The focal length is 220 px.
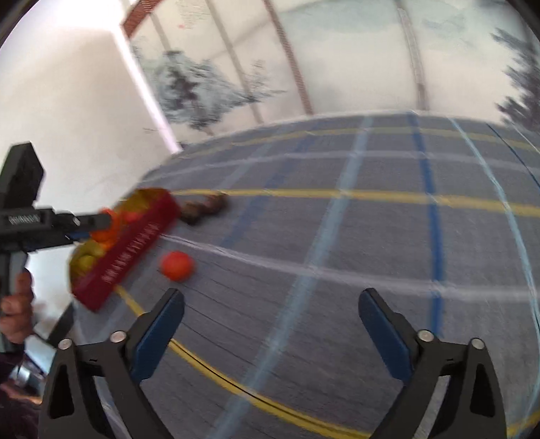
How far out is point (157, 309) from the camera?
0.081m

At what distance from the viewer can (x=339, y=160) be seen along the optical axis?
0.302 m

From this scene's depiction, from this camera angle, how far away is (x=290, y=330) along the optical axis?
5.45 inches

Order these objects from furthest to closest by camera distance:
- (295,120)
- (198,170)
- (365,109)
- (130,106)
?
1. (130,106)
2. (365,109)
3. (295,120)
4. (198,170)

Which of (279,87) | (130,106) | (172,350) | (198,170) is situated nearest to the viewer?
(172,350)

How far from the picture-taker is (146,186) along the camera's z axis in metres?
0.610

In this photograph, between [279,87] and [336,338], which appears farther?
[279,87]

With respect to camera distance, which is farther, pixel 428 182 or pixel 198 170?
pixel 198 170

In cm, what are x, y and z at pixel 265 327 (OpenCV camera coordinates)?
(-0.4, 7.9, 14.7)

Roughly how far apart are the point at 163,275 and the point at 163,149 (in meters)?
1.956

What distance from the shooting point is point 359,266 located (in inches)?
6.26

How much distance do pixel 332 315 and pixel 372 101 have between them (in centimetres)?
84.8

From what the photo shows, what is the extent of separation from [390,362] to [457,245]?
137 millimetres

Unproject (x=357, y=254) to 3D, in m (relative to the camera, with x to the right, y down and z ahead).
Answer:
(0.072, 0.029, 0.169)

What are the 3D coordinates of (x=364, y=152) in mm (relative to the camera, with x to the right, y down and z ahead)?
(143, -103, 298)

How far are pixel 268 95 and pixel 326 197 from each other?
100.8 centimetres

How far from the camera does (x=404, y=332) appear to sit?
62mm

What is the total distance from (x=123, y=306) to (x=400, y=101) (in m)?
0.972

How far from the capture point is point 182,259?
0.212 m

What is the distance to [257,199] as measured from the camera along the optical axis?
0.288m

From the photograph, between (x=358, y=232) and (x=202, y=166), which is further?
(x=202, y=166)

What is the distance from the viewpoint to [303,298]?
15.6 cm
